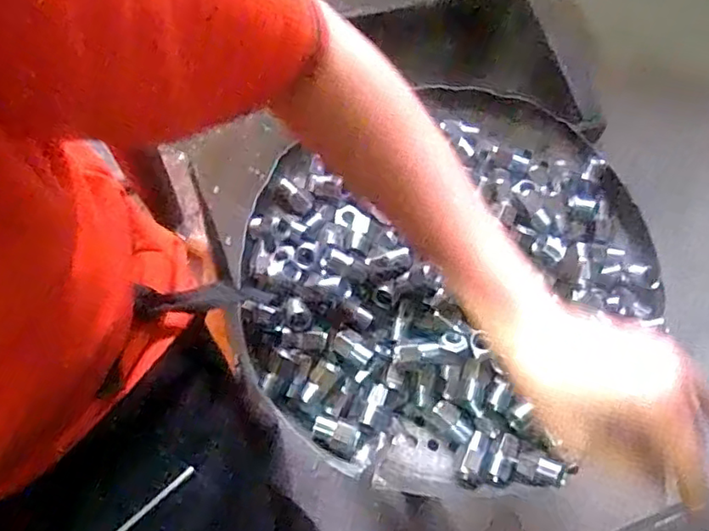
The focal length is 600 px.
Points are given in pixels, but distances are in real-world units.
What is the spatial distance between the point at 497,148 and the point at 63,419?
0.455m

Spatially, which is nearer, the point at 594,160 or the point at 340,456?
the point at 340,456

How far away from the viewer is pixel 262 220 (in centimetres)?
57.1

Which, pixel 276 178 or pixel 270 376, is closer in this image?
pixel 270 376

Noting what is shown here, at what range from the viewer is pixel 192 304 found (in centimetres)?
46.0

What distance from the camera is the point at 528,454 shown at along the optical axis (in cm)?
52.3

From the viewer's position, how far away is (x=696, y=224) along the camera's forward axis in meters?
1.390

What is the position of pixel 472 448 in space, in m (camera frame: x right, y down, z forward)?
(0.102, 0.159, 0.520)

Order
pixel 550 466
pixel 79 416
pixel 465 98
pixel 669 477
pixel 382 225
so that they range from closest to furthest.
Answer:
pixel 669 477, pixel 79 416, pixel 550 466, pixel 382 225, pixel 465 98

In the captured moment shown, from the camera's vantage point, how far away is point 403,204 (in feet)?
1.088

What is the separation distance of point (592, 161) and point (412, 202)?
336 mm

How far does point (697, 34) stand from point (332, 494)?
1417mm

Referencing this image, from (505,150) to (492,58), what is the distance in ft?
1.458

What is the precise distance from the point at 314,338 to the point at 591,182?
0.312 metres

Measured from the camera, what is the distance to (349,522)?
2.815 ft

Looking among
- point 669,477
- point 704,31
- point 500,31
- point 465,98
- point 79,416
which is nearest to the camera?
point 669,477

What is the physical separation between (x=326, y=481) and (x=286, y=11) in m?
0.738

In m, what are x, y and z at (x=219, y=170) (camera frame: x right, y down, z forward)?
(-0.236, -0.167, 1.055)

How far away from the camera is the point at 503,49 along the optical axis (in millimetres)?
981

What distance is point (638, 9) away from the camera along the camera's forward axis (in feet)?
4.967

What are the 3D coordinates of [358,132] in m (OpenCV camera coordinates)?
(0.002, -0.071, 0.322)

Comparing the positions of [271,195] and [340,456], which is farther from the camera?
[271,195]

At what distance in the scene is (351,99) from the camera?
0.319 meters
